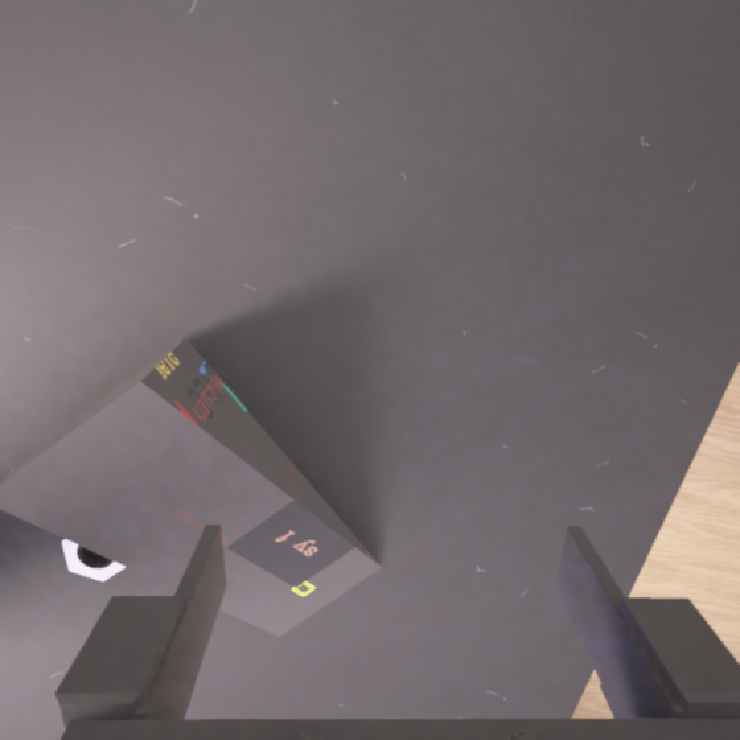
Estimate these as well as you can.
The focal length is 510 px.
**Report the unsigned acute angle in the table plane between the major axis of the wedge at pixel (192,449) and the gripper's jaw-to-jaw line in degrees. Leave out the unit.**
54

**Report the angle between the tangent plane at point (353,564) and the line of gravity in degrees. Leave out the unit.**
67

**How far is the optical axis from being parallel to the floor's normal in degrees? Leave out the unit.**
18

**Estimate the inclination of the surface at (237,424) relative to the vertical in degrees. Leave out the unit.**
0

